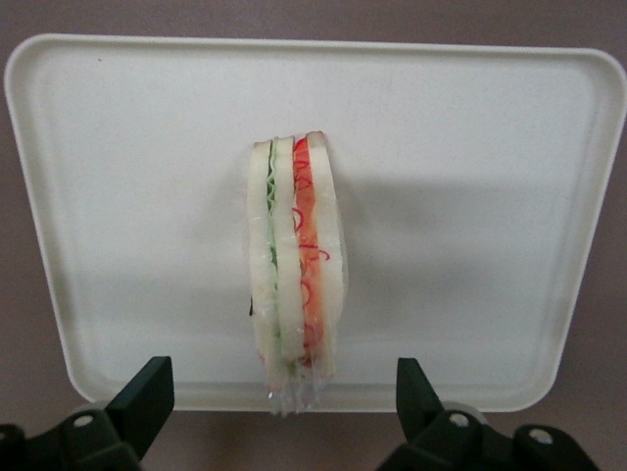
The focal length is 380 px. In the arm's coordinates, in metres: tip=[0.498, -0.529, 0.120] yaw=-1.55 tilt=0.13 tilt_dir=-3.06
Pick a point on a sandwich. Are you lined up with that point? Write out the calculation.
Sandwich: pixel (294, 293)
Going straight down, the gripper lands at: (290, 331)
Gap right in the picture ≈ 0.002 m
Gap up in the picture ≈ 0.017 m
Picture right, in the arm's axes = (cos(yaw), sin(yaw)) = (cos(-1.55), sin(-1.55)) = (0.021, -1.000)
Picture up, in the arm's axes = (-sin(yaw), cos(yaw)) = (1.000, 0.021)
Move = gap right × picture right + gap up × picture up = 0.002 × (0.021, -1.000) + 0.017 × (1.000, 0.021) = (0.017, -0.002) m
New position = tip + move = (0.498, -0.529) + (0.017, -0.002) = (0.515, -0.531) m
Distance to move = √(0.017² + (-0.002)²) = 0.017 m
Lined up (within 0.02 m)? 0.017 < 0.02, so yes
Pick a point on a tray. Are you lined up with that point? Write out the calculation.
Tray: pixel (470, 196)
Going straight down, the gripper lands at: (290, 331)
Gap right in the picture ≈ 0.121 m
Gap up in the picture ≈ 0.048 m
Picture right, in the arm's axes = (cos(yaw), sin(yaw)) = (cos(-1.55), sin(-1.55)) = (0.021, -1.000)
Picture up, in the arm's axes = (-sin(yaw), cos(yaw)) = (1.000, 0.021)
Move = gap right × picture right + gap up × picture up = 0.121 × (0.021, -1.000) + 0.048 × (1.000, 0.021) = (0.051, -0.120) m
New position = tip + move = (0.498, -0.529) + (0.051, -0.120) = (0.549, -0.649) m
Distance to move = √(0.051² + (-0.120)²) = 0.130 m
Lined up (within 0.02 m)? 0.130 ≥ 0.02, so no
